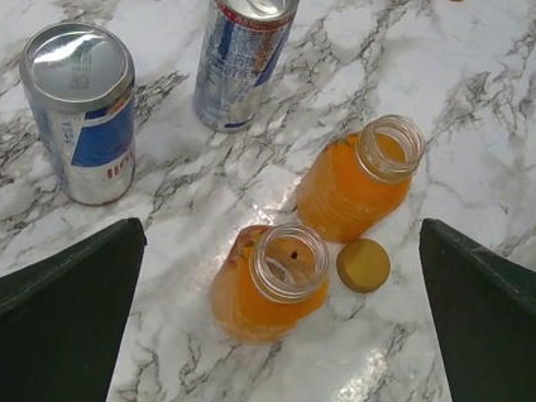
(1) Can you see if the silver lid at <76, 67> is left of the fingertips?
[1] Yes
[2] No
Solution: 1
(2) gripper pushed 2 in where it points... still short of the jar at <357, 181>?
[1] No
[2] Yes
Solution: 2
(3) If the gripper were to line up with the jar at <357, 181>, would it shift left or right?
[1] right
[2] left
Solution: 1
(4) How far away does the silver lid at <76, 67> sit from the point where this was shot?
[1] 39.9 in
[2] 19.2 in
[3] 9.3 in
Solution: 3
